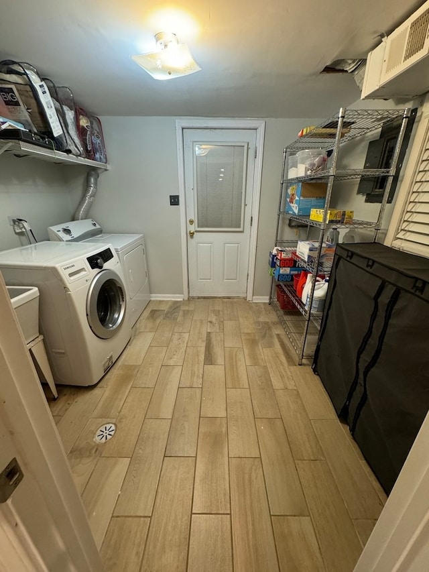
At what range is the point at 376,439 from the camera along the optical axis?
111 cm

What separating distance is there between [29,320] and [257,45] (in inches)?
80.0

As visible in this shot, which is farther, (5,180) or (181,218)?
(181,218)

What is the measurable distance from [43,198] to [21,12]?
1388 mm

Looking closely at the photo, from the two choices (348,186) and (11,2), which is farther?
(348,186)

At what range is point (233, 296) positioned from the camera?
10.0ft

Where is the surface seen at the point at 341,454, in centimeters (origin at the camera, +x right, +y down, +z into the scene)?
(70, 93, 124)

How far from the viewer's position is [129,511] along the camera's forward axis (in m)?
1.02

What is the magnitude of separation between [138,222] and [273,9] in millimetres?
2075

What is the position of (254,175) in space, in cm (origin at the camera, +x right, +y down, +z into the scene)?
(45, -124, 251)

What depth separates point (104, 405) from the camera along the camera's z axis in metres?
1.53

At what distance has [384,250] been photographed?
4.30 ft

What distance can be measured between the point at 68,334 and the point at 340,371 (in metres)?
1.78

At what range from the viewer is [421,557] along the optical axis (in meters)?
0.46

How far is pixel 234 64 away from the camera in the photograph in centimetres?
142

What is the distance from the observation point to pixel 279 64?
55.6 inches

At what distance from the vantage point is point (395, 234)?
1.39 meters

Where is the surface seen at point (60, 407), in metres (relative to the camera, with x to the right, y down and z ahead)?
(-1.04, 0.82, 1.51)

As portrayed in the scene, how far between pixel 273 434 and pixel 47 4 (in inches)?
95.6

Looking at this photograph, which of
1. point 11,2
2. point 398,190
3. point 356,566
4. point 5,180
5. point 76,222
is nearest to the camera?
point 356,566

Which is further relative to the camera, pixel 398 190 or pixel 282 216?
pixel 282 216

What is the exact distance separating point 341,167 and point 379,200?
69 cm

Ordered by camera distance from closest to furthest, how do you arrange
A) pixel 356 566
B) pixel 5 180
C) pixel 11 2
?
1. pixel 356 566
2. pixel 11 2
3. pixel 5 180
